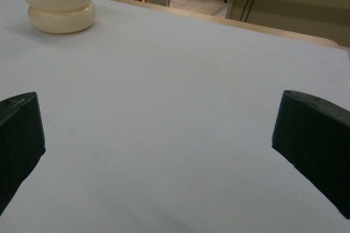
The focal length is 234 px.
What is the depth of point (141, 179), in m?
0.156
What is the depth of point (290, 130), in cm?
8.4
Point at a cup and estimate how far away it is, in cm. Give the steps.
Pixel: (59, 3)
Edges: (28, 4), (92, 4)
Size in pixels = 92 - 28 = 64 px
Actual size ≈ 9.0 cm
Depth = focal length * actual size / size in pixels = 234 * 9.0 / 64 = 32.9 cm
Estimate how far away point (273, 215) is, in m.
0.137
